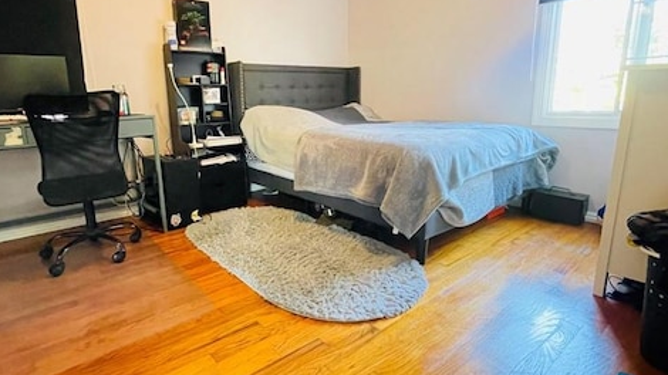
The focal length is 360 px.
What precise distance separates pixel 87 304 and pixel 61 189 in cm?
69

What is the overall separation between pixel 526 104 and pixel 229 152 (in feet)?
8.50

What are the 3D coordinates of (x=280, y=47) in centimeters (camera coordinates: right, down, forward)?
(-58, -149, 366)

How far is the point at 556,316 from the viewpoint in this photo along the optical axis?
1750 mm

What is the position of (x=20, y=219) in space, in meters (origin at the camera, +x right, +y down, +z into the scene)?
(-2.29, 0.23, 2.42)

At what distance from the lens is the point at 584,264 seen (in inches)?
88.6

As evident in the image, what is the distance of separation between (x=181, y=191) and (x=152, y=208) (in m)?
0.31

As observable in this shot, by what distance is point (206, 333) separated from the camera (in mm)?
1535

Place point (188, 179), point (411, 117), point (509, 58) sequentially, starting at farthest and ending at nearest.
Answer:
point (411, 117) → point (509, 58) → point (188, 179)

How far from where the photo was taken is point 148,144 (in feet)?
9.72

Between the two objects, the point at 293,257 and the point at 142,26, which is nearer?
the point at 293,257

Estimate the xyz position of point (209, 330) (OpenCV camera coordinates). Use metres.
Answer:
(-0.55, 0.62, 1.55)

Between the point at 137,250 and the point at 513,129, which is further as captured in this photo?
the point at 513,129

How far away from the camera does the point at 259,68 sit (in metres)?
3.35

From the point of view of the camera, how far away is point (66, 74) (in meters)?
2.30

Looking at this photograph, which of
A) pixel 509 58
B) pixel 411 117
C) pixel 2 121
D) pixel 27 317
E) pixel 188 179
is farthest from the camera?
pixel 411 117

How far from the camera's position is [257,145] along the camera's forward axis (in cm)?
305

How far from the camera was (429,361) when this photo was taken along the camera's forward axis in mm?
1433

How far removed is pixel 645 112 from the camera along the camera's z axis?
64.6 inches

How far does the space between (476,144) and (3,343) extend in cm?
258

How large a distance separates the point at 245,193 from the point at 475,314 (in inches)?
80.1

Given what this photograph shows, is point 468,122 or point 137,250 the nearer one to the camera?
point 137,250

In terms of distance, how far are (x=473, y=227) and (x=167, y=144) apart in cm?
266
